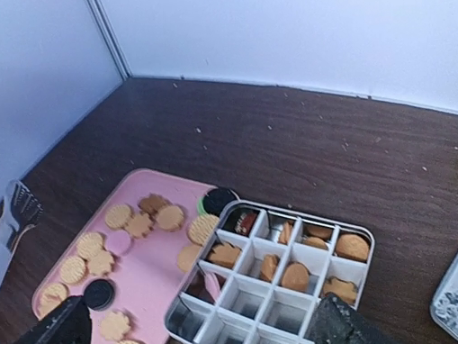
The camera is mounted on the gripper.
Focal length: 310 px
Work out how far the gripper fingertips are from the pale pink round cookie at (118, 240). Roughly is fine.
37 cm
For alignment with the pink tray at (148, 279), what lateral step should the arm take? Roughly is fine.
6 cm to the left
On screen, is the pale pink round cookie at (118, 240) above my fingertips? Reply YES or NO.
YES
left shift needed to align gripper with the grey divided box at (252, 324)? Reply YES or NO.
NO
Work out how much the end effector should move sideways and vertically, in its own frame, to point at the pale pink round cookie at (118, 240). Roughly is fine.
12 cm to the left, 21 cm down
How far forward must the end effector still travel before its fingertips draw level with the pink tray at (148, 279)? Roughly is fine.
21 cm
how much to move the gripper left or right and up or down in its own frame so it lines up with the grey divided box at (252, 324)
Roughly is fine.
5 cm to the right, 17 cm down
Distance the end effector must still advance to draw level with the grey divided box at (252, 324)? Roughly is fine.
11 cm
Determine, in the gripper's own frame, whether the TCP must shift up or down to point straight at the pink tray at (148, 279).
down
